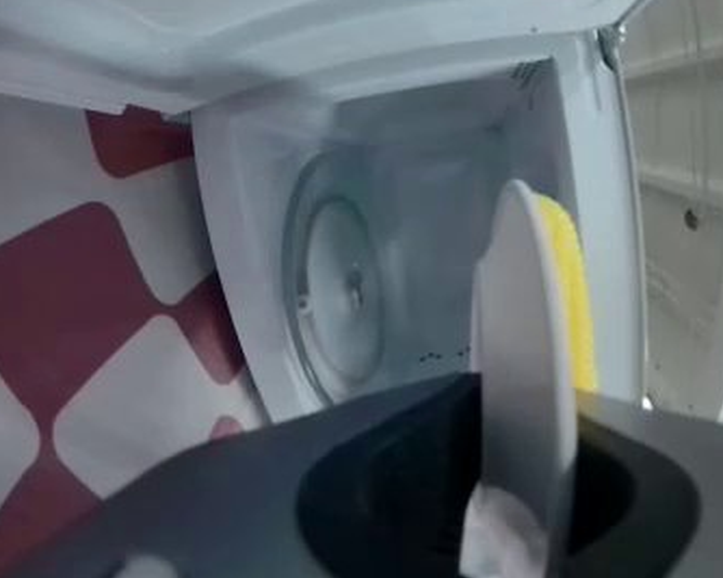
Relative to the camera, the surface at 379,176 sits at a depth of 0.406 meters.
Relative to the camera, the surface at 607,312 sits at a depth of 0.144 meters.
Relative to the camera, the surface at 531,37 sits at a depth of 0.110 meters.
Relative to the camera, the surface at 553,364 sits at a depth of 0.072 meters.
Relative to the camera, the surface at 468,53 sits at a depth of 0.122 meters.
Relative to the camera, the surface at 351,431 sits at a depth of 0.078 meters.
